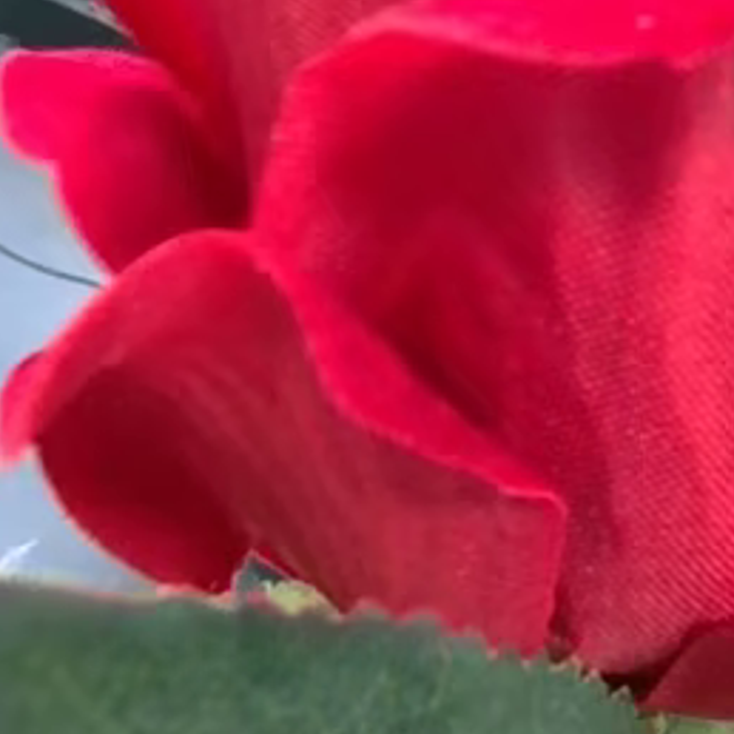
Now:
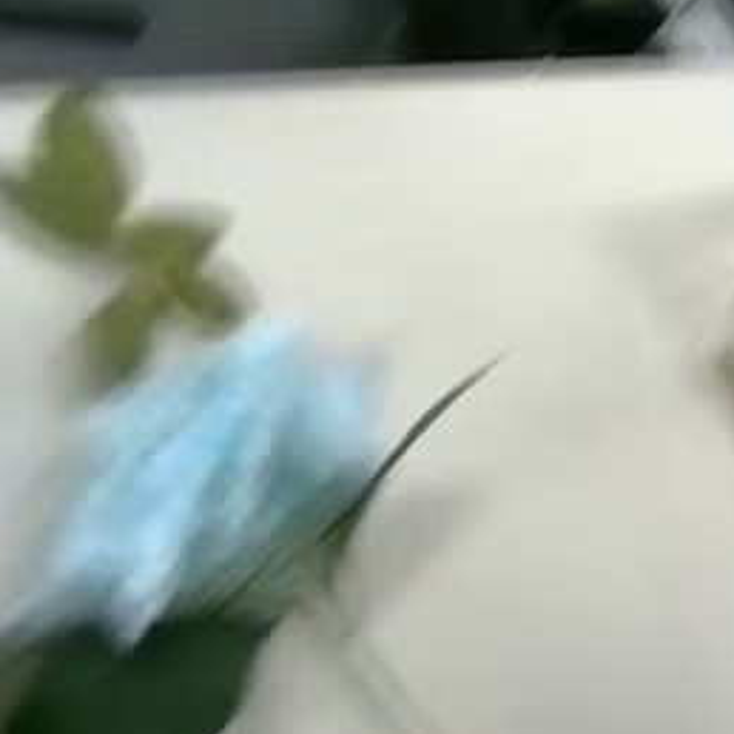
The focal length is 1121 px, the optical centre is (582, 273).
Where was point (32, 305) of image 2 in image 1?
out of view
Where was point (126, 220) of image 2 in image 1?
out of view
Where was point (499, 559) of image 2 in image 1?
out of view
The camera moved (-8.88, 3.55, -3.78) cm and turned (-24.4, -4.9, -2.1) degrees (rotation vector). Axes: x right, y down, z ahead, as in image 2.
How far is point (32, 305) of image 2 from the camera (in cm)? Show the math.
Same point in image 1: out of view, so can't triangulate
Depth by eye ≈ 44.8 cm
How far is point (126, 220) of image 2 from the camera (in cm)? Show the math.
Same point in image 1: out of view, so can't triangulate
Depth by eye ≈ 50.3 cm
